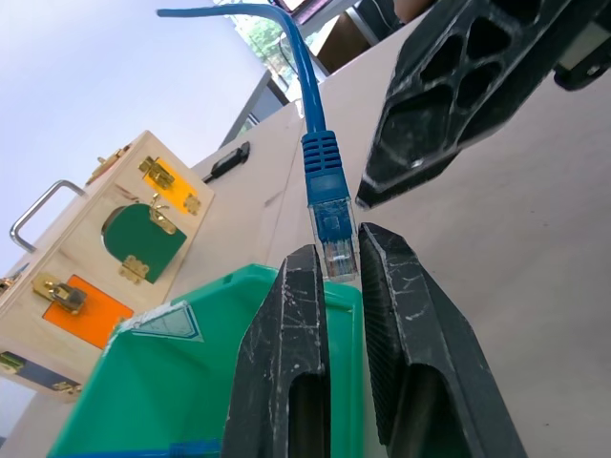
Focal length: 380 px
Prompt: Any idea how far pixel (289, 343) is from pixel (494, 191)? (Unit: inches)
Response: About 8.0 in.

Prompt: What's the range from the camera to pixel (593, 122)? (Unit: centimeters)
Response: About 21.0 cm.

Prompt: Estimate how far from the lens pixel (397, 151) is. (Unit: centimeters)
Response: About 8.5 cm.

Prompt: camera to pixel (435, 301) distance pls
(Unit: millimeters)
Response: About 66 mm.

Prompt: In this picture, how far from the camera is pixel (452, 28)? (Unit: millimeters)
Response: About 72 mm.

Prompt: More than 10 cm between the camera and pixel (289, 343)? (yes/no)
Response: No.

